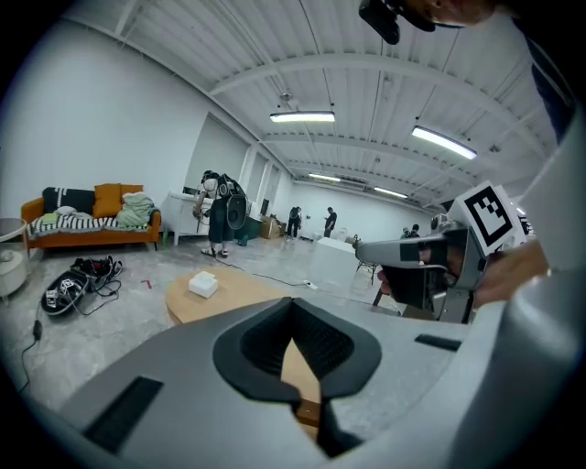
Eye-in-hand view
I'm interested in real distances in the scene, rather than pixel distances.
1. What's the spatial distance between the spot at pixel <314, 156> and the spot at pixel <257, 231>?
2.85 m
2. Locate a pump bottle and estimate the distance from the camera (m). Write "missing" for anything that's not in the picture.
missing
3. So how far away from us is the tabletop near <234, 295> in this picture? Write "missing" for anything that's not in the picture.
0.57 m
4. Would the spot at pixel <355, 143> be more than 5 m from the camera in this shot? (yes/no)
no
